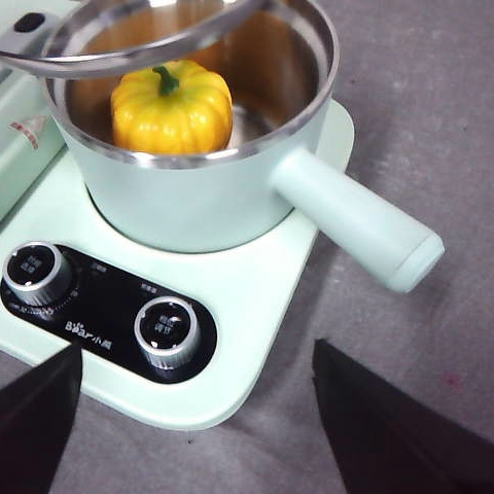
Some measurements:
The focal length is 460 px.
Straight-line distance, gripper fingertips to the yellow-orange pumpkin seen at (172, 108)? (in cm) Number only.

19

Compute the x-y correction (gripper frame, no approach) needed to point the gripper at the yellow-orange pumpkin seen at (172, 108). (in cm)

1 to the left; 5 up

